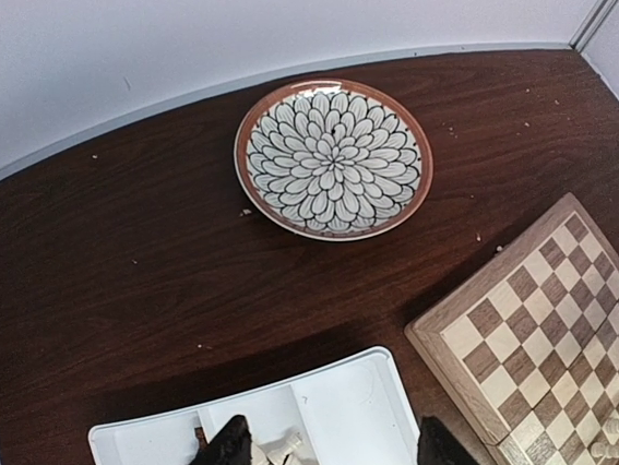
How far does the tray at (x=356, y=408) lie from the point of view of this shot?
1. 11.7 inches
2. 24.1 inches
1.
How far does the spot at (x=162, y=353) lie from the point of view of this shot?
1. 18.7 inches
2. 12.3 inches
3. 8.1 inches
2.
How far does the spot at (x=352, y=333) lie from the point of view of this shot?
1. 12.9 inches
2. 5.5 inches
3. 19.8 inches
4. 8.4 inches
1.
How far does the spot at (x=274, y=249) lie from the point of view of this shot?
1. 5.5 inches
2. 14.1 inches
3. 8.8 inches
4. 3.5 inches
2.
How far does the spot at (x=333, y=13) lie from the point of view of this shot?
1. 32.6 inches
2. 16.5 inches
2.
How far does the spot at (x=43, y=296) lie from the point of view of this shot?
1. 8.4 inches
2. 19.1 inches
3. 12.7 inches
3.
